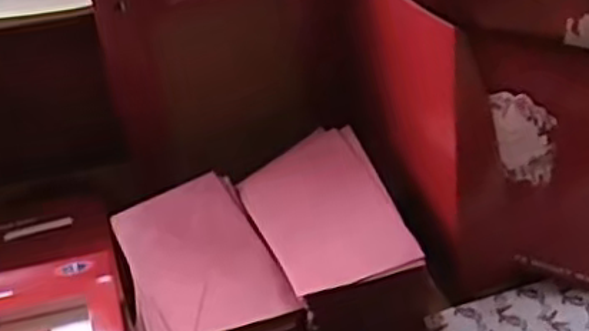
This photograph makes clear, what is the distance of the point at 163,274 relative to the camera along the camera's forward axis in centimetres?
63.7

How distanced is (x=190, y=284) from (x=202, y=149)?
16.9cm

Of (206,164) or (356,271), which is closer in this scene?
(356,271)

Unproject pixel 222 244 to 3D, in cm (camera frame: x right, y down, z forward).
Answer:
(-5.4, 6.0, 64.9)

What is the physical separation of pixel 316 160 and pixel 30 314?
0.249 m

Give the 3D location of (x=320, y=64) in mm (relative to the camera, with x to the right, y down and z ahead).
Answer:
(25, -93, 775)

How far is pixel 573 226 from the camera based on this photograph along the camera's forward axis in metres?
0.589

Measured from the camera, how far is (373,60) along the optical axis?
27.16 inches

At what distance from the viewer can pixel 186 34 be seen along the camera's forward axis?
0.727m

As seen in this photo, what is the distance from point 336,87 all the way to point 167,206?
19.5 cm

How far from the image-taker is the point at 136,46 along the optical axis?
724 mm

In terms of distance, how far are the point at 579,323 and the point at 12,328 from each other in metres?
0.396

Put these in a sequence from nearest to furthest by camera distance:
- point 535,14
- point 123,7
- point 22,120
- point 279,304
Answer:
point 535,14
point 279,304
point 123,7
point 22,120

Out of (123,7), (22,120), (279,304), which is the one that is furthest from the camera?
(22,120)

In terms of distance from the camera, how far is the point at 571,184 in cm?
57.2

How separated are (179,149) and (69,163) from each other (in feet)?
0.460

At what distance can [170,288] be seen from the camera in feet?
2.032

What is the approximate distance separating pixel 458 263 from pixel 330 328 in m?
0.129

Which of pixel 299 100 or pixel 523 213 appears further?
pixel 299 100

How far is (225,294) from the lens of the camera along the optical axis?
60.3cm

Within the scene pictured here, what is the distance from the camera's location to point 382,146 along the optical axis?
725 mm

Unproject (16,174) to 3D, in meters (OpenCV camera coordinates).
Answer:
(-0.259, 0.008, 0.817)
